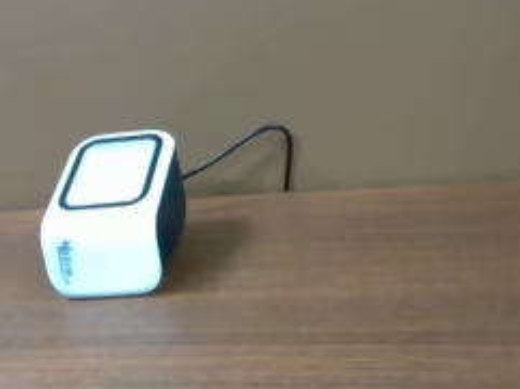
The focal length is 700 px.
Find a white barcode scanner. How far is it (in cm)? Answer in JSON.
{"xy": [117, 210], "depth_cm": 50.4}
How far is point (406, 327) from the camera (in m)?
0.435
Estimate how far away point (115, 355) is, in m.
0.449
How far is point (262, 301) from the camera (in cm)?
48.4
